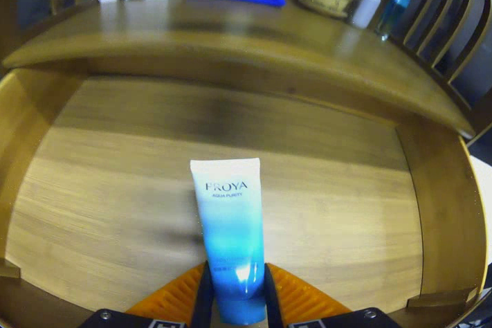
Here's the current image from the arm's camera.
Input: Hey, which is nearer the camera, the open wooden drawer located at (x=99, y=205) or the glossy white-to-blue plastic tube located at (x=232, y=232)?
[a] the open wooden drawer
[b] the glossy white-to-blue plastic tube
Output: [b] the glossy white-to-blue plastic tube
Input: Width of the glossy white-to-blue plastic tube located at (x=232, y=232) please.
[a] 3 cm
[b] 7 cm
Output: [a] 3 cm
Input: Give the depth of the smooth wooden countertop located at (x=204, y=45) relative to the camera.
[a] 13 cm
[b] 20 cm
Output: [a] 13 cm
